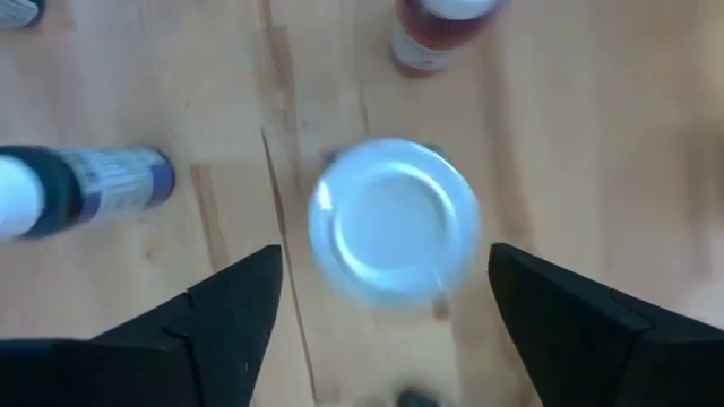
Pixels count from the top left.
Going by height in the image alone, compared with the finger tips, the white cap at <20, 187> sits higher.
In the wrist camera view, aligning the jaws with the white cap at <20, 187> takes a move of 4.7 inches to the left and 0.8 inches up.
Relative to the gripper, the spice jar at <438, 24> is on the right.
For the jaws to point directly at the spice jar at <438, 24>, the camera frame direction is up.
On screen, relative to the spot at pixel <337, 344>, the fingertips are higher.
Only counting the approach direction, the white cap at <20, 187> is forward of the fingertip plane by 0.6 inches.
